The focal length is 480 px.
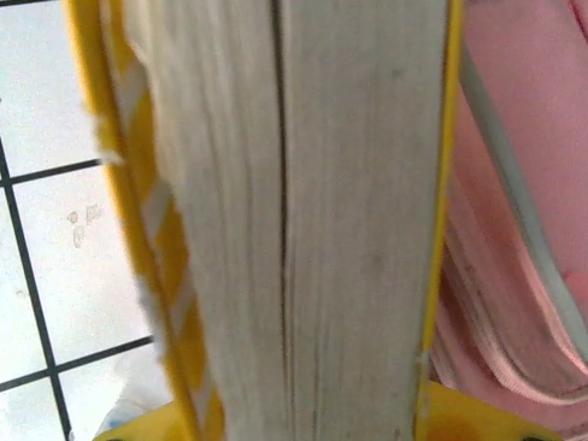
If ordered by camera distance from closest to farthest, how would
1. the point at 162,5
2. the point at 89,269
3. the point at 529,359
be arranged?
the point at 162,5, the point at 529,359, the point at 89,269

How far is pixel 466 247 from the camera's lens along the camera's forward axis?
0.22m

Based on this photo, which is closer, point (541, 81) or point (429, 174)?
point (429, 174)

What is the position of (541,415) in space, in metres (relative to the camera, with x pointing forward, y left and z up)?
(0.223, -0.118, -0.093)

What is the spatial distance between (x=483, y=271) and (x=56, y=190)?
0.725ft

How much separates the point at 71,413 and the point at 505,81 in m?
0.28

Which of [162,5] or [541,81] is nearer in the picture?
[162,5]

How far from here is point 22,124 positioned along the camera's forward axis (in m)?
0.25

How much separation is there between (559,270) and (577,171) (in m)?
0.06

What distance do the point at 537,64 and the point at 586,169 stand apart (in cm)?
6.4

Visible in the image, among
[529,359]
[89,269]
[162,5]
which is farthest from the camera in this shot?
[89,269]

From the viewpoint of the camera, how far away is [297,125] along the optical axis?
0.156 ft

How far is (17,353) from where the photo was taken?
9.36 inches

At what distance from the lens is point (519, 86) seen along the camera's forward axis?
0.25 meters

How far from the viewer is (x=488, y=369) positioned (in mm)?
216

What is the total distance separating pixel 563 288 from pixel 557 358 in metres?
0.03

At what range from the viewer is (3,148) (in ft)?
0.82

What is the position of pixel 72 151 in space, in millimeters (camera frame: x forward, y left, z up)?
(258, 119, 37)

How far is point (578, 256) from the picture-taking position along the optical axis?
0.788 feet

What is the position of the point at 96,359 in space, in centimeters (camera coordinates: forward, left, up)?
(24.5, 10.0, -7.1)

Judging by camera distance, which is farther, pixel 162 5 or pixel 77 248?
pixel 77 248

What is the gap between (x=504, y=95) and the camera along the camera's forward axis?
24.9 cm
